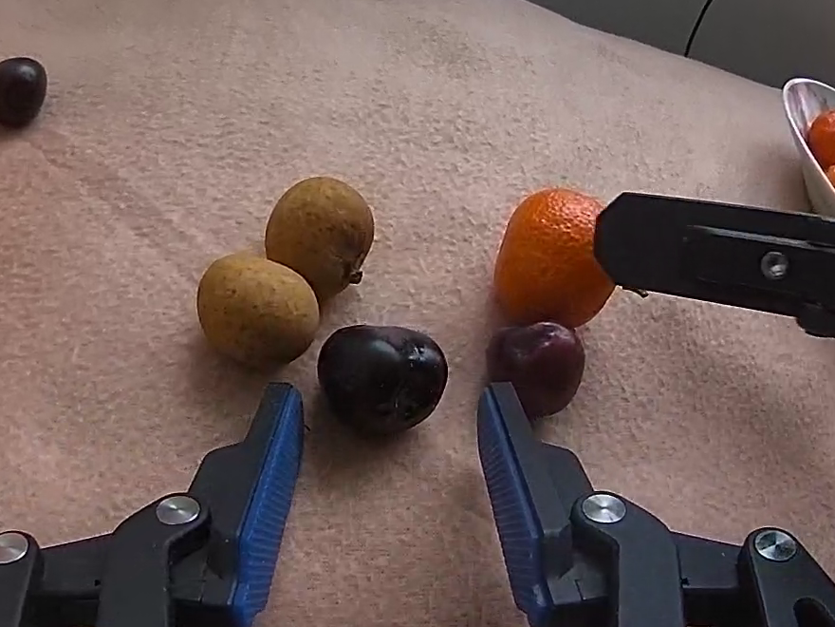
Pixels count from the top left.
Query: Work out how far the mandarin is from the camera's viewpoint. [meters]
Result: approx. 0.140 meters
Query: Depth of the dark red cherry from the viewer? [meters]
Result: approx. 0.132 meters
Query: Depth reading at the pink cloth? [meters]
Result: approx. 0.107 meters
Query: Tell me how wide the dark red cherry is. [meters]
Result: approx. 0.024 meters
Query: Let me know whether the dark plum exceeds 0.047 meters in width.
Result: no
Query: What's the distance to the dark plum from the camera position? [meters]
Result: approx. 0.117 meters
